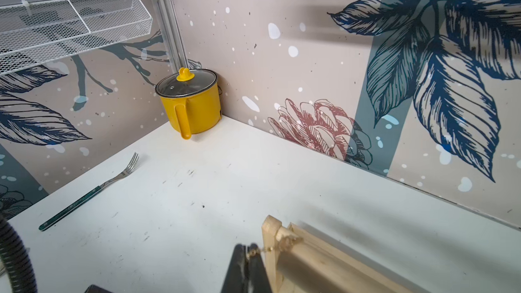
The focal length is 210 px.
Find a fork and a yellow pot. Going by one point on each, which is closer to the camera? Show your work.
Fork: pixel (57, 218), depth ≈ 42.7 cm
Yellow pot: pixel (187, 91), depth ≈ 54.2 cm
Depths: 42.7 < 54.2
Closer to the camera: fork
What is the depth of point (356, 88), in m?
0.424
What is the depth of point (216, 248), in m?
0.357
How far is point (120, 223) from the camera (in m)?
0.412
